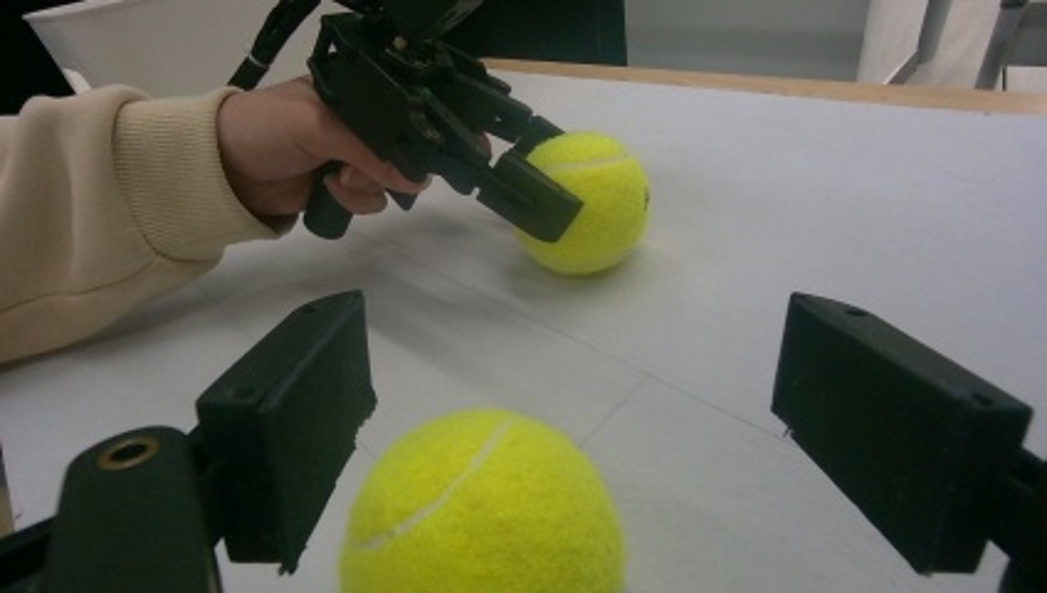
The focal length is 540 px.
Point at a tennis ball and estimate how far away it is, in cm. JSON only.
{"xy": [482, 515], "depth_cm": 10.5}
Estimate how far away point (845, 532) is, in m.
0.152
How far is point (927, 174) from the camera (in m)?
0.291
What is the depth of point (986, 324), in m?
0.202
